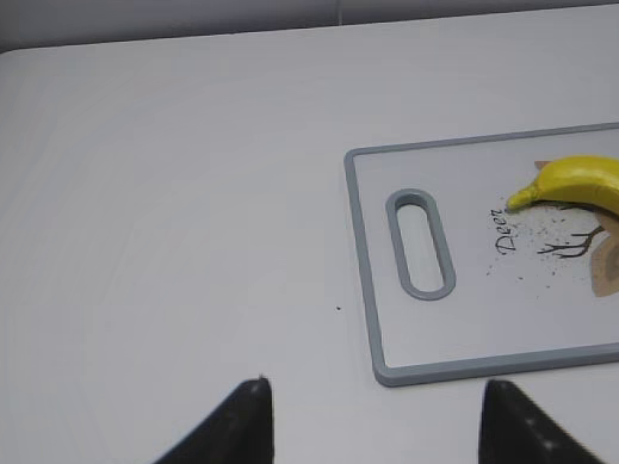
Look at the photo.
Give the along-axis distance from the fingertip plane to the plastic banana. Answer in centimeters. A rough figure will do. 33
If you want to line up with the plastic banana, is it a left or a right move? right
